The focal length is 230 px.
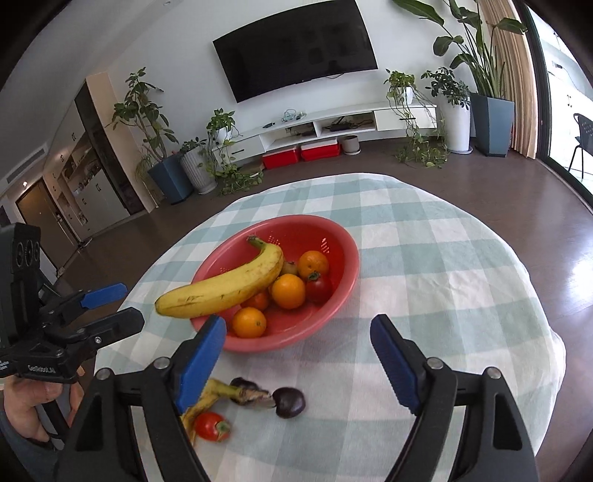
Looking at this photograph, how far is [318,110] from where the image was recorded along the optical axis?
1779 millimetres

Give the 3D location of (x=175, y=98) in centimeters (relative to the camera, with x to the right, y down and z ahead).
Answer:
(-131.2, -170.6, 173.4)

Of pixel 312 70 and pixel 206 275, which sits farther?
pixel 312 70

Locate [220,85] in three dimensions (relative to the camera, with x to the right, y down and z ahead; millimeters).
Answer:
(-748, -1668, 1654)

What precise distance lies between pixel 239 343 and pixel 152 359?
0.622 ft

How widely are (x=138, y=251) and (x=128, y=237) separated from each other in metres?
0.702

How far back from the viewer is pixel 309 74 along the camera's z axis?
1.503 m

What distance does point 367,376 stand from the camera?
175 millimetres

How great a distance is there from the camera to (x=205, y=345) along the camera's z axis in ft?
0.267

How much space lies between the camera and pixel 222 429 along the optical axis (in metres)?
0.152

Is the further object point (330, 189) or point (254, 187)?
point (254, 187)

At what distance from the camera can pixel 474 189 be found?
106.8cm

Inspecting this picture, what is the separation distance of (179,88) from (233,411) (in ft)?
8.866

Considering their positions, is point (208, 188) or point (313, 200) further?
point (208, 188)

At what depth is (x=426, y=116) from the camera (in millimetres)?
1303

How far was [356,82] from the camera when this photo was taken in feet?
4.955

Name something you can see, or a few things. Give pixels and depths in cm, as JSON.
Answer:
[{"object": "yellow banana", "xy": [222, 287], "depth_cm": 20.8}, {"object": "red plastic colander bowl", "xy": [314, 320], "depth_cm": 17.3}]

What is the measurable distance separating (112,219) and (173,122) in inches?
85.09
